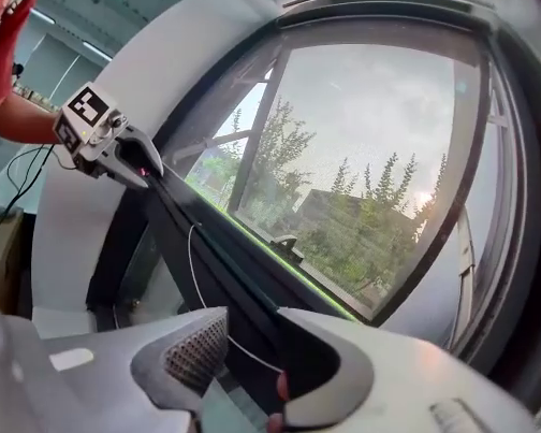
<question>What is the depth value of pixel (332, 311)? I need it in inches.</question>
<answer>~4.4 inches.</answer>
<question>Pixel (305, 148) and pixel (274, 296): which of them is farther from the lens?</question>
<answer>Pixel (305, 148).</answer>
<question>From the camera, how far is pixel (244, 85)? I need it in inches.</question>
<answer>~19.9 inches.</answer>
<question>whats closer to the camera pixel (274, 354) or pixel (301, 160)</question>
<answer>Pixel (274, 354).</answer>
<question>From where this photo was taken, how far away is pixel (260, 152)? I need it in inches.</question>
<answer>~24.9 inches.</answer>
